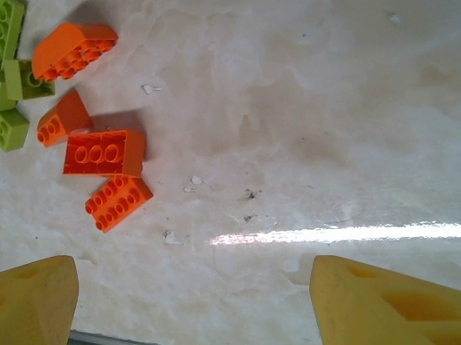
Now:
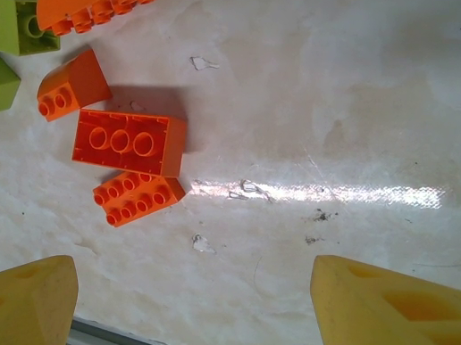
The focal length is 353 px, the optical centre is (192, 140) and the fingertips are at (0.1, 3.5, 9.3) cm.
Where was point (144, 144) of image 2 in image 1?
[112, 153]
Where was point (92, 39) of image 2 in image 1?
[76, 83]
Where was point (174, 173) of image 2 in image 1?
[136, 173]
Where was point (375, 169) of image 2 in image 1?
[278, 149]
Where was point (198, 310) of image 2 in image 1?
[178, 303]
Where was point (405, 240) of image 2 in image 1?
[311, 204]
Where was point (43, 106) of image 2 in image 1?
[40, 135]
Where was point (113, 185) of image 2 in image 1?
[97, 195]
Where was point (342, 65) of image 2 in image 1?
[238, 74]
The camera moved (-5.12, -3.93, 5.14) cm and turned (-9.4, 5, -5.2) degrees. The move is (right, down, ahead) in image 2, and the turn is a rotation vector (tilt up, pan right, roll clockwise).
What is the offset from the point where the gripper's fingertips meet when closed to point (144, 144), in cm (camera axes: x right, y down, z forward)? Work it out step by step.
In image 1: (112, 153)
Lens distortion: small
Without the rotation = (112, 153) rotated by (9.4, -5, 5.2) degrees = (80, 85)
Disparity in x = 80 - 144 = -64 px
Pixels from centre = 80 - 192 = -112 px
Depth = (focal length * move right - pixels from centre * move ahead) / disparity = (353 * (-5.12) - (-112) * 5.14) / (-64) = (-1807.36 - (-575.68)) / (-64) = -1231.68 / (-64) = 19.2 cm
Right of the camera = (x - centre x) * depth / focal length = (144 - 192) * 19.2 / 353 = -2.6 cm
Down from the camera = (y - centre y) * depth / focal length = (144 - 140) * 19.2 / 353 = 0.2 cm
From the fingertips = (right, down, depth) - fingertips = (-2.6, 0.2, 19.2) - (0.1, 3.5, 9.3) = (-2.7, -3.3, 9.9) cm
Between the fingers? no
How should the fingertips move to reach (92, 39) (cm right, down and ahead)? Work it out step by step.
In image 1: (76, 83)
Lens distortion: small
Without the rotation = (76, 83) rotated by (9.4, -5, 5.2) degrees = (44, 6)
Disparity in x = 44 - 92 = -48 px
Pixels from centre = 44 - 192 = -148 px
Depth = (focal length * move right - pixels from centre * move ahead) / disparity = (353 * (-5.12) - (-148) * 5.14) / (-48) = (-1807.36 - (-760.72)) / (-48) = -1046.64 / (-48) = 21.8 cm
Right of the camera = (x - centre x) * depth / focal length = (92 - 192) * 21.8 / 353 = -6.2 cm
Down from the camera = (y - centre y) * depth / focal length = (39 - 140) * 21.8 / 353 = -6.2 cm
From the fingertips = (right, down, depth) - fingertips = (-6.2, -6.2, 21.8) - (0.1, 3.5, 9.3) = (-6.3, -9.7, 12.5) cm
Between the fingers? no
